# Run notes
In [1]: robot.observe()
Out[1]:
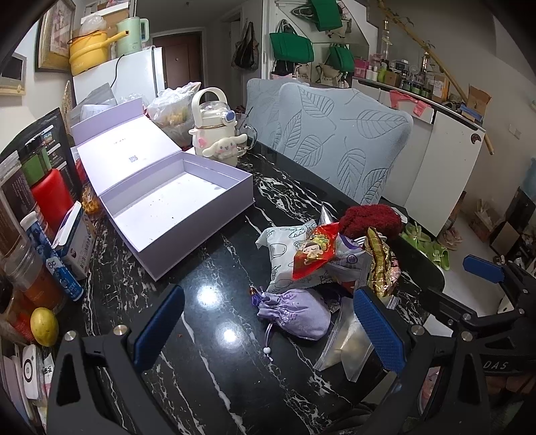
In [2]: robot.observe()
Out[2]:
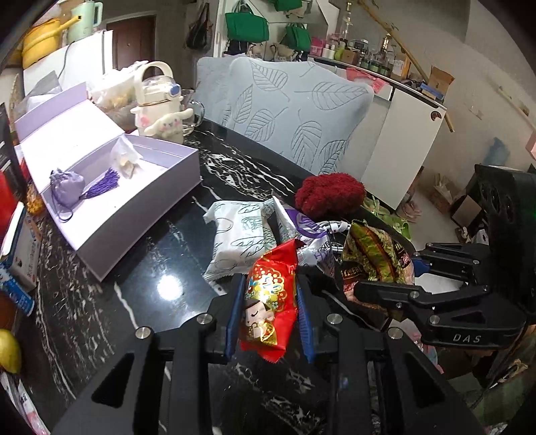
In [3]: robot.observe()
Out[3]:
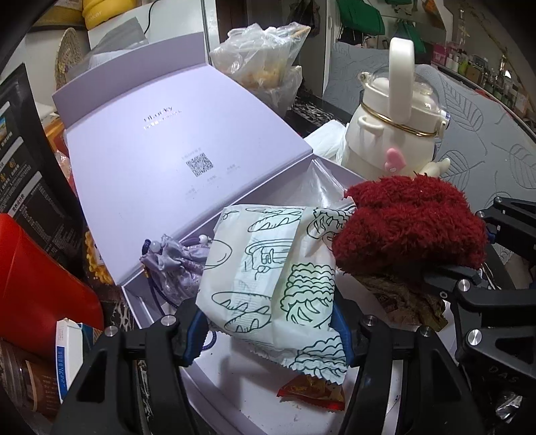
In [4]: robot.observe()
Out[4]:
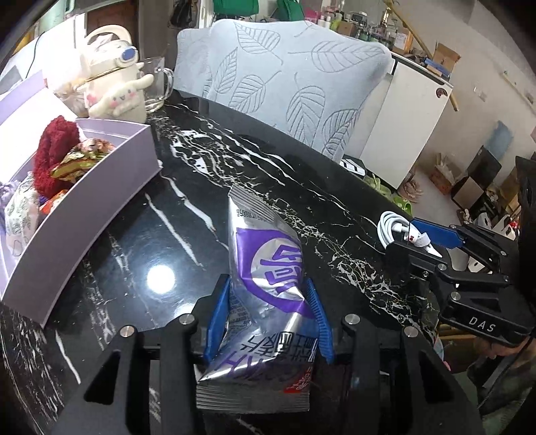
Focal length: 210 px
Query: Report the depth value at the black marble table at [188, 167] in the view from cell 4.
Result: 0.214 m
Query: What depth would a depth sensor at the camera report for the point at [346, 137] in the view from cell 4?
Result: 0.344 m
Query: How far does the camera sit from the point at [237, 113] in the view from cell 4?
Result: 0.318 m
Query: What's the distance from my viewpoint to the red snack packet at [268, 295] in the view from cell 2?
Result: 0.100 m
